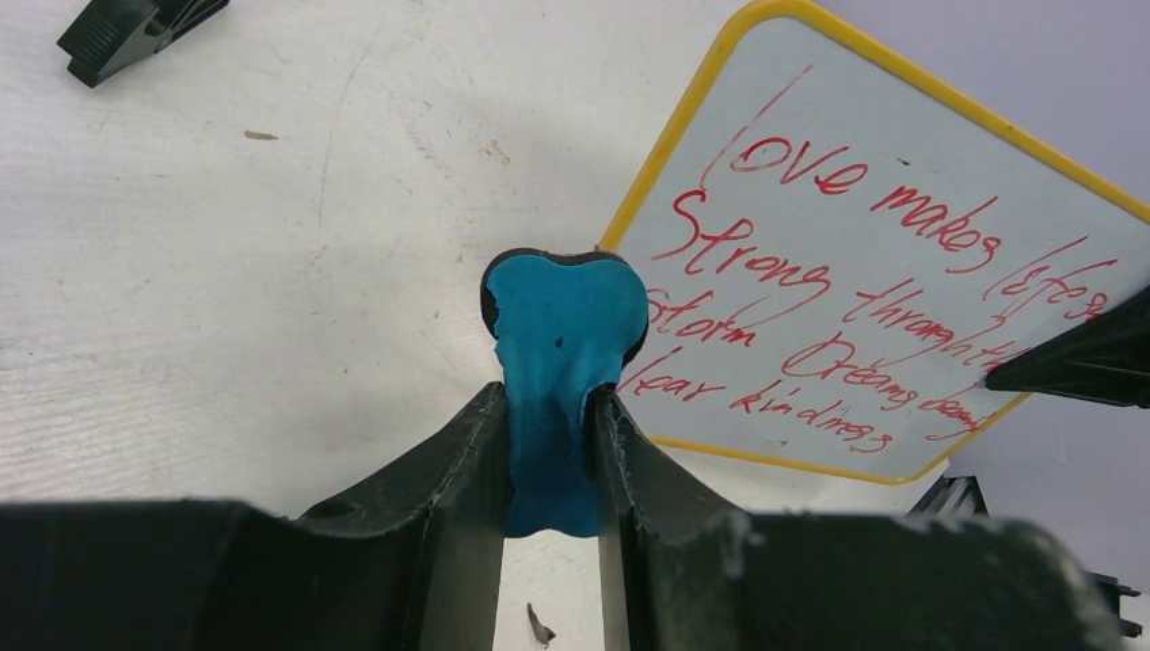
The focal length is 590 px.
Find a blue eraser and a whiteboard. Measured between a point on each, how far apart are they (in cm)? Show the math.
Blue eraser: at (563, 319), depth ≈ 13.0 cm
Whiteboard: at (868, 231), depth ≈ 25.5 cm
Offset across the image ≈ 13.8 cm
Depth offset = 25.5 − 13.0 = 12.5 cm
Straight-line distance = √(offset across the image² + depth offset²) = √(13.8² + 12.5²) = 18.6 cm
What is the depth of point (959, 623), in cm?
3.0
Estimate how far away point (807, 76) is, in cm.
19.9
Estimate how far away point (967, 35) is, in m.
0.672
